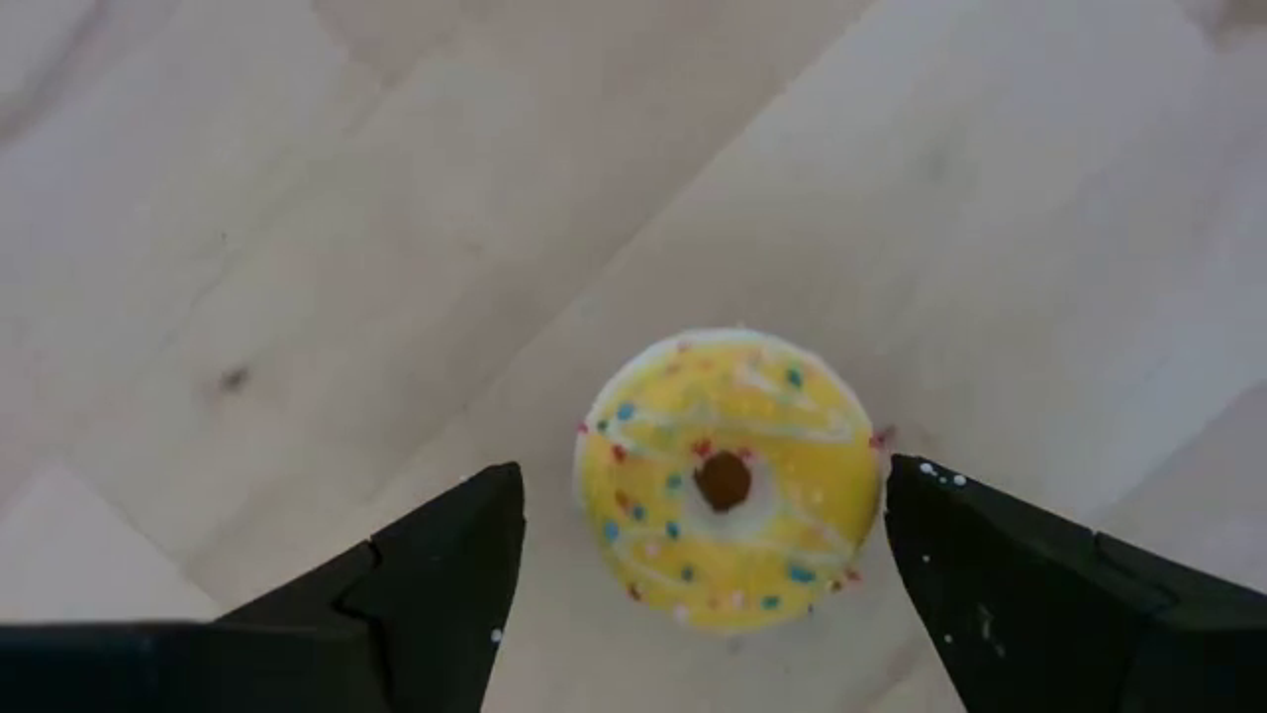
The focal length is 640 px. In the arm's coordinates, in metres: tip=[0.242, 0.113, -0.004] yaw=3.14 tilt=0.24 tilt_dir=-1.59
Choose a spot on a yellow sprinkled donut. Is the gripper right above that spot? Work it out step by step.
Yellow sprinkled donut: at (727, 482)
Where the gripper would land: (697, 474)
Error right in the picture ≈ 0.005 m
Error up in the picture ≈ 0.000 m
Picture right, in the arm's axes = (cos(yaw), sin(yaw)) = (cos(3.14), sin(3.14)) = (-1.000, 0.002)
Picture up, in the arm's axes = (-sin(yaw), cos(yaw)) = (-0.002, -1.000)
Move = error right × picture right + error up × picture up = 0.005 × (-1.000, 0.002) + 0.000 × (-0.002, -1.000) = (-0.005, 0.000) m
Target = tip + move = (0.242, 0.113) + (-0.005, 0.000) = (0.237, 0.113) m
Distance to move = √((-0.005)² + 0.000²) = 0.005 m
Lined up (within 0.02 m)? 0.005 < 0.02, so yes
